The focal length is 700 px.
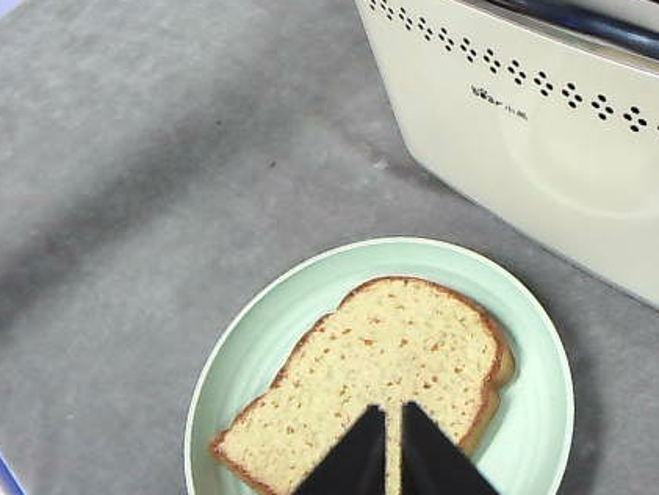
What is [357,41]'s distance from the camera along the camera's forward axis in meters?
0.555

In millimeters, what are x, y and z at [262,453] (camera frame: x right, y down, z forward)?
(-34, 105, 363)

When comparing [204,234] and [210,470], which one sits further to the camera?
[204,234]

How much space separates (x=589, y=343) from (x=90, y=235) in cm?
35.5

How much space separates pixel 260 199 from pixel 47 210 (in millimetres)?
176

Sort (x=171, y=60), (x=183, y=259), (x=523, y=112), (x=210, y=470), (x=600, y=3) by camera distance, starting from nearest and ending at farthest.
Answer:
1. (x=600, y=3)
2. (x=523, y=112)
3. (x=210, y=470)
4. (x=183, y=259)
5. (x=171, y=60)

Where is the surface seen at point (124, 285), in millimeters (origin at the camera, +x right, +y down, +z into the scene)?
(-136, 26, 487)

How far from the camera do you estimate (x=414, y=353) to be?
1.191ft

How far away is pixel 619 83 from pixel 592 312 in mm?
161

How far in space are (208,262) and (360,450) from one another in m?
0.384

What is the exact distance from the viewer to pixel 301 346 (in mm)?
389

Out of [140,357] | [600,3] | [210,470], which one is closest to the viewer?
[600,3]

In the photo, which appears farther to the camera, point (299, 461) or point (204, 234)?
point (204, 234)

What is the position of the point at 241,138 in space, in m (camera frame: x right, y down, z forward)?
(-0.065, -0.081, 0.534)

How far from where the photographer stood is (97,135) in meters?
0.591

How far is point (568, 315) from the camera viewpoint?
0.370 m

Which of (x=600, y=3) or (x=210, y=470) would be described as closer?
(x=600, y=3)

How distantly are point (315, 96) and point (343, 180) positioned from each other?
0.091 metres

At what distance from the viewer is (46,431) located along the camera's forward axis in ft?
1.446

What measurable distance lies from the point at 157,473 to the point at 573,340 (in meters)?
0.239

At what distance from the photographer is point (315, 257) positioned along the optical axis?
41.5 centimetres

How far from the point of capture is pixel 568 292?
1.239 ft

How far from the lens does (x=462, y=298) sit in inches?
14.47
